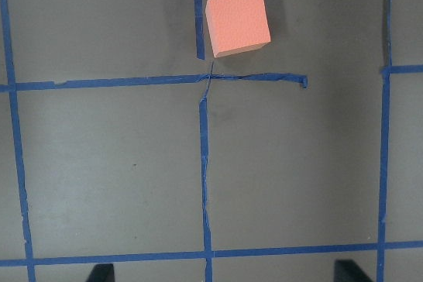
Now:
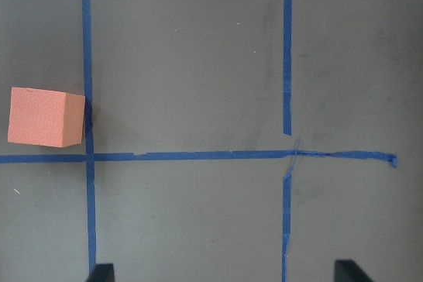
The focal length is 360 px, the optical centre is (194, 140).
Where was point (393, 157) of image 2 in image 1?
[304, 78]
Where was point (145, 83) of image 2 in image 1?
[60, 12]
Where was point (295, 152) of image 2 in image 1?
[209, 76]
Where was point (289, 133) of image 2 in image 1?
[202, 58]
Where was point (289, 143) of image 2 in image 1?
[203, 67]
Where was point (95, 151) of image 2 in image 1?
[17, 81]
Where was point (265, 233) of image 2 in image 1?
[184, 156]
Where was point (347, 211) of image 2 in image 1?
[261, 132]
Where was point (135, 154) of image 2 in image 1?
[56, 83]
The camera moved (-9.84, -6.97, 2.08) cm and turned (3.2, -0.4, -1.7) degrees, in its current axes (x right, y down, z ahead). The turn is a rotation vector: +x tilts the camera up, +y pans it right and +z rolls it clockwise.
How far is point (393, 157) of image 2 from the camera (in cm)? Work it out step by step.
In image 1: (304, 78)
Lens distortion: small
With the camera's turn undone = (304, 78) rotated by (-3.2, 0.4, 1.7) degrees = (307, 102)
Parallax in x = 307 - 393 = -86 px
Pixels from centre = 307 - 194 = 113 px
Depth = (focal length * move right - pixels from centre * move ahead) / parallax = (360 * (-9.84) - 113 * 2.08) / (-86) = (-3542.4 - 235.04) / (-86) = -3777.44 / (-86) = 43.9 cm
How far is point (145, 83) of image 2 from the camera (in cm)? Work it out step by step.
In image 1: (60, 12)
Lens distortion: small
With the camera's turn undone = (60, 12) rotated by (-3.2, 0.4, 1.7) degrees = (69, 31)
Parallax in x = 69 - 145 = -76 px
Pixels from centre = 69 - 194 = -125 px
Depth = (focal length * move right - pixels from centre * move ahead) / parallax = (360 * (-9.84) - (-125) * 2.08) / (-76) = (-3542.4 - (-260)) / (-76) = -3282.4 / (-76) = 43.2 cm
